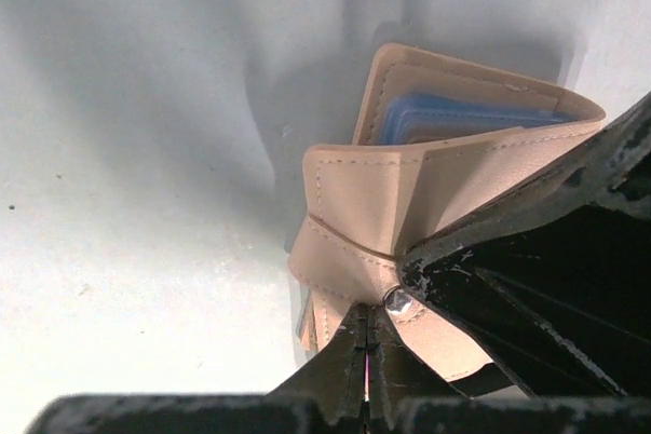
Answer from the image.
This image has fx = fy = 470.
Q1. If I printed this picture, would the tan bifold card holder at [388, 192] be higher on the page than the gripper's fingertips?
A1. yes

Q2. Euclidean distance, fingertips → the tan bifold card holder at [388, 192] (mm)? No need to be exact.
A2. 47

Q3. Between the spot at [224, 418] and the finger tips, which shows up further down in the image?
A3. the spot at [224, 418]

